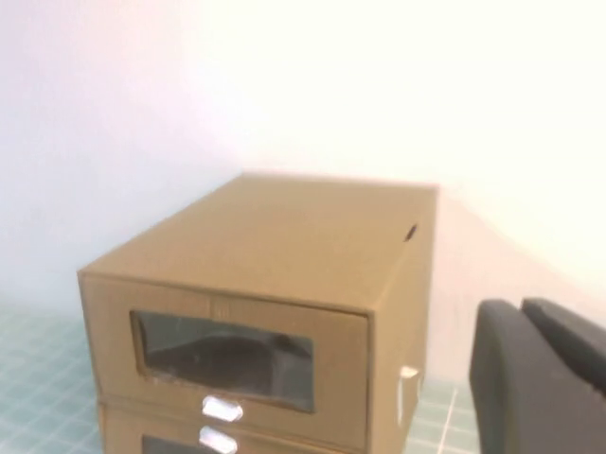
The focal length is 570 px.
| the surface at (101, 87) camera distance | 86 cm. |
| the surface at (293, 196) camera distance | 72 cm. |
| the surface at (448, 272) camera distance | 76 cm. |
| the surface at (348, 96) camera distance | 72 cm. |
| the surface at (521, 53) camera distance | 63 cm. |
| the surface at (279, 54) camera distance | 74 cm. |
